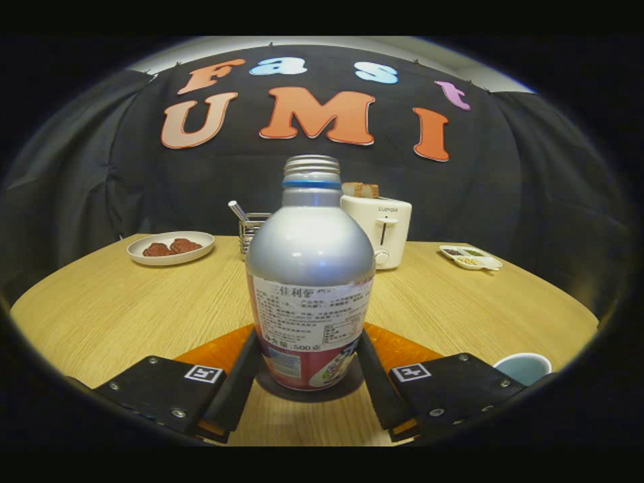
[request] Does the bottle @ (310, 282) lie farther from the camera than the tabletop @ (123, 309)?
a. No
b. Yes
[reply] a
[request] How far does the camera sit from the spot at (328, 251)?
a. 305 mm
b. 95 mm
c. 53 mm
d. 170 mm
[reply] b
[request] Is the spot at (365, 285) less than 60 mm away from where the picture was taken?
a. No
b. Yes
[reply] a
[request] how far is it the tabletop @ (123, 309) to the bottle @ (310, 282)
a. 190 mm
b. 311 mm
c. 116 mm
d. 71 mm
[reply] b
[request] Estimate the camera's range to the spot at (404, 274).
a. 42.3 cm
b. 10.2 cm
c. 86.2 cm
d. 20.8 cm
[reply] a
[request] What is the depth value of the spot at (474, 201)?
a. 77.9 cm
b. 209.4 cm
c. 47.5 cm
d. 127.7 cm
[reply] a
